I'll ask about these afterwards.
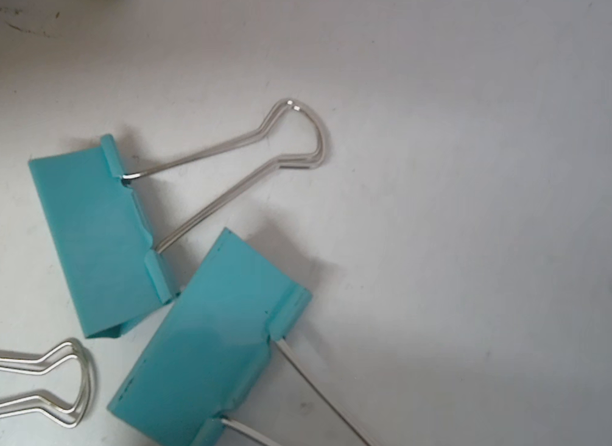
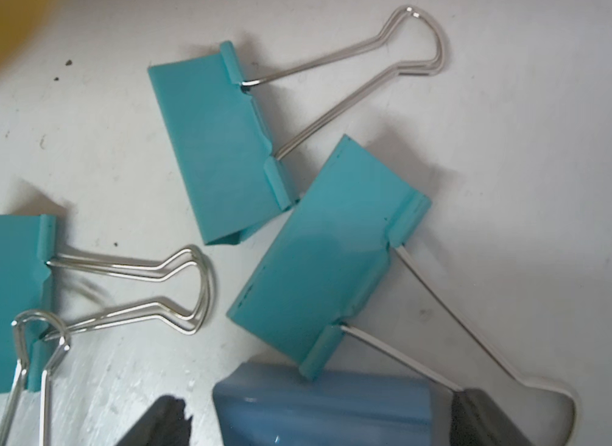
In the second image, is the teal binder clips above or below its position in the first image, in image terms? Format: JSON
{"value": "above"}
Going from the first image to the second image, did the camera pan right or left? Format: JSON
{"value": "left"}
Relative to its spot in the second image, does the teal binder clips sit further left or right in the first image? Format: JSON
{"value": "left"}
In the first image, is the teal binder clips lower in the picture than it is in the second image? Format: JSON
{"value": "yes"}
